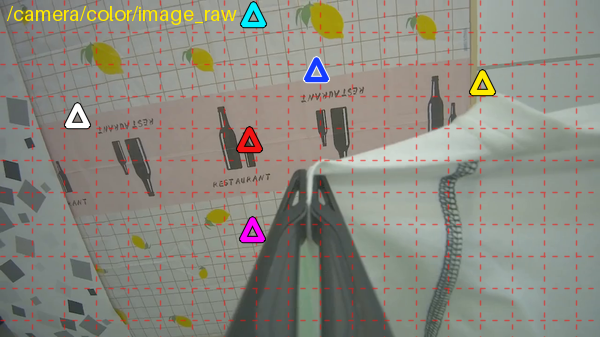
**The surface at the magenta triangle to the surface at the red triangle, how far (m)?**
about 0.282m

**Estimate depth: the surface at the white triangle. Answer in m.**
about 0.615m

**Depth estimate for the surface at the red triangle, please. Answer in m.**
about 0.645m

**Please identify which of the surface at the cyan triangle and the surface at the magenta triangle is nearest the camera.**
the surface at the cyan triangle

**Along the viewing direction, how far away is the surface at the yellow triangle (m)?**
about 0.635m

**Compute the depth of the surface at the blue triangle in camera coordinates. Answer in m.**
about 0.607m

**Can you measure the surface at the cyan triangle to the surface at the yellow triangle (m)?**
about 0.654m

